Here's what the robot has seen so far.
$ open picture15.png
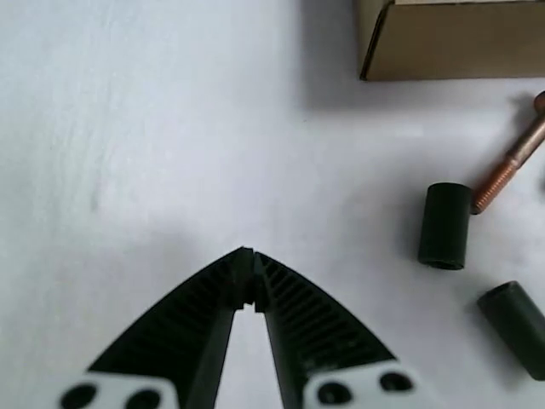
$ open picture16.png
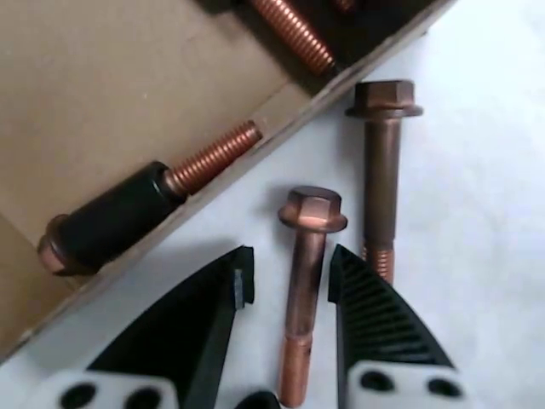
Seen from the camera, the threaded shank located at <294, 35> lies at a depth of 11.0 centimeters.
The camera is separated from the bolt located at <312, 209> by 11.1 centimeters.
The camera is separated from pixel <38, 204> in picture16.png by 13.6 centimeters.
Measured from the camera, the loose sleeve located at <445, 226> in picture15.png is 15.6 centimeters away.
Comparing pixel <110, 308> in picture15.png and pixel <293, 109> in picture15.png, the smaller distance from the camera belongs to pixel <110, 308> in picture15.png.
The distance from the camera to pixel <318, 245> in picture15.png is 17.1 centimeters.
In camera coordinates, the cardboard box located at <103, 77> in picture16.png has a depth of 12.7 centimeters.
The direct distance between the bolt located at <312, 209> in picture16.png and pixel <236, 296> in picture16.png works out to 3.6 centimeters.
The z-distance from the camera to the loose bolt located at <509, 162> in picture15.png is 17.1 centimeters.
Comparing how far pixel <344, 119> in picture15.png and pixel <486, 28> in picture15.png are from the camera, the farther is pixel <344, 119> in picture15.png.
